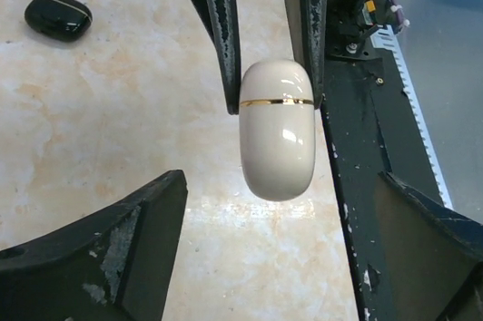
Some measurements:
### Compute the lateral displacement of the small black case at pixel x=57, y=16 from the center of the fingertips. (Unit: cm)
left: 20.3

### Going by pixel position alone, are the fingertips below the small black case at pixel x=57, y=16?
yes

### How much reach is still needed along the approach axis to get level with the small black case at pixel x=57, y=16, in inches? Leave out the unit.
9.1

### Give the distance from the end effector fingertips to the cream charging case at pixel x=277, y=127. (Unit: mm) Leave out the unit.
47

